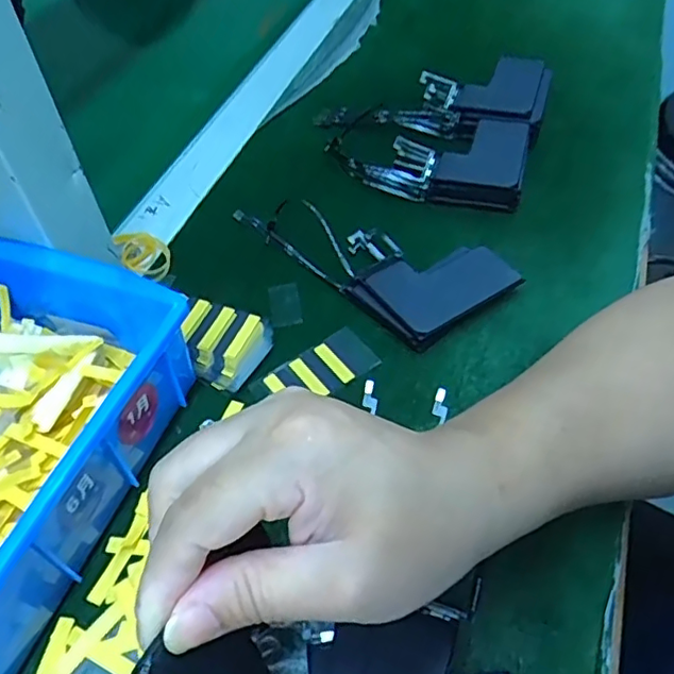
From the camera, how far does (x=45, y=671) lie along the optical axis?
253 mm

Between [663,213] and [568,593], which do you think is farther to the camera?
[663,213]

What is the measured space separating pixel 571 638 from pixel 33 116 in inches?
12.89

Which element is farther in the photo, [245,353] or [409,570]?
[245,353]

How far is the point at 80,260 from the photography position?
0.306 m

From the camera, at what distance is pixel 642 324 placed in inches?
10.62

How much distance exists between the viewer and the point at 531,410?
0.223m

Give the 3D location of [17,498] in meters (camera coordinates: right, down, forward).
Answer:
(-0.140, 0.070, 0.271)

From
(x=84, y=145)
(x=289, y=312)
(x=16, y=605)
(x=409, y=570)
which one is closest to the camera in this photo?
(x=409, y=570)

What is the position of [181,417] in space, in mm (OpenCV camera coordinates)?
(-82, 42, 327)

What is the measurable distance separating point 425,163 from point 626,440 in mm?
268

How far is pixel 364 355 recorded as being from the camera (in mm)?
346

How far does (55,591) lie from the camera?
0.892ft

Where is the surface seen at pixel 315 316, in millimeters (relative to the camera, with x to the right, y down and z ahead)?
(-13, -12, 367)

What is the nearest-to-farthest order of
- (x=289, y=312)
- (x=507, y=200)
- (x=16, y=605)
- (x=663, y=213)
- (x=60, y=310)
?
(x=16, y=605)
(x=60, y=310)
(x=289, y=312)
(x=507, y=200)
(x=663, y=213)

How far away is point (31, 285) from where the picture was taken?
0.327 m

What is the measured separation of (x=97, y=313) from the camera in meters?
0.323

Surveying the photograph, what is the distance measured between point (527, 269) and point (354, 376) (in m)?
0.127

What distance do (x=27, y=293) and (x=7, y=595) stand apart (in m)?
0.152

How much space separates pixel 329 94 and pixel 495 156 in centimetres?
15.2

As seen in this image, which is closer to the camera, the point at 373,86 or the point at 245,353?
the point at 245,353

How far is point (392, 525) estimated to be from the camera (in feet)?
0.560

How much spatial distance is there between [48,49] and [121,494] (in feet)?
5.183
